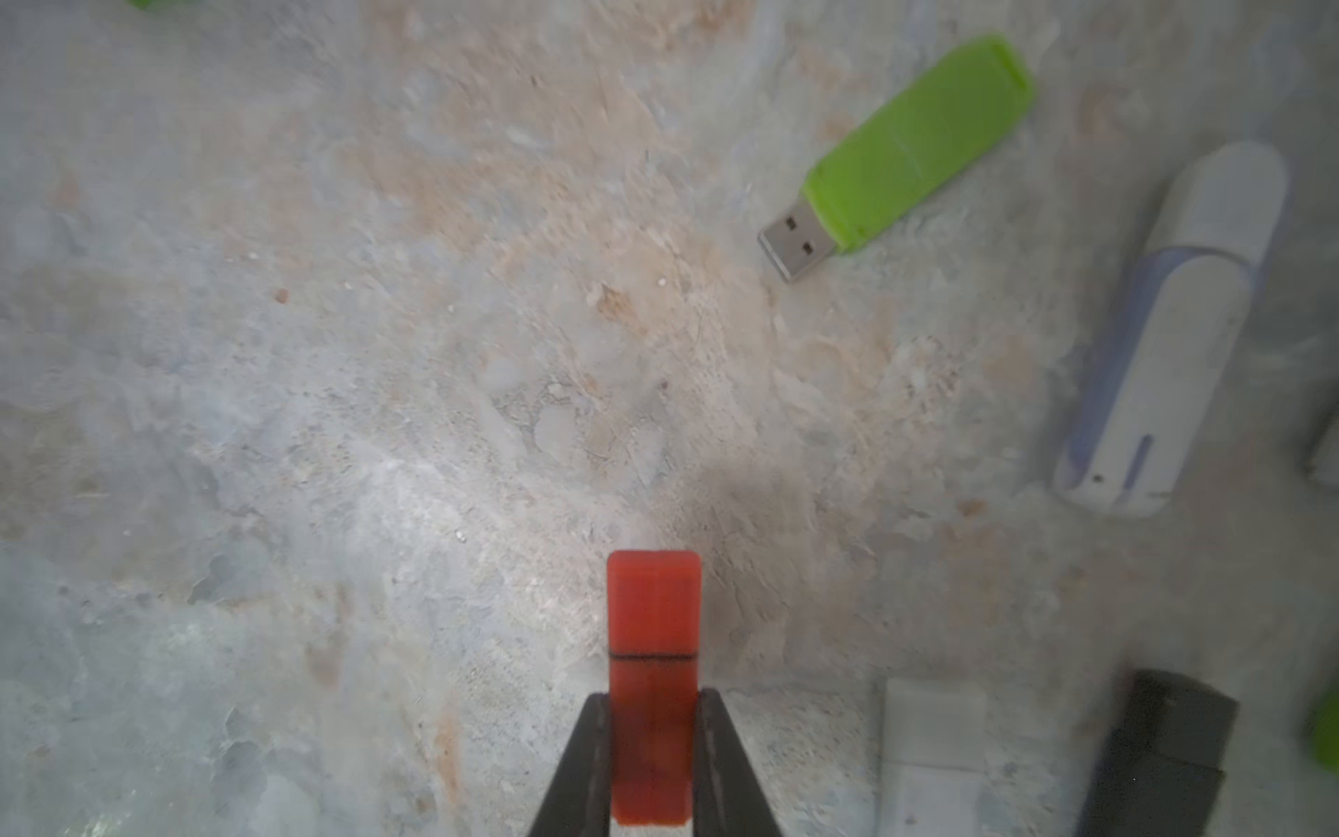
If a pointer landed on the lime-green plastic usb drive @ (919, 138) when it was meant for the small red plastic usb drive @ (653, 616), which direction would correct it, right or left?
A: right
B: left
B
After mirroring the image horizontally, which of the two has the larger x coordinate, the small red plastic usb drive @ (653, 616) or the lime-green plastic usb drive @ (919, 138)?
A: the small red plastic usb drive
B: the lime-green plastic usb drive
A
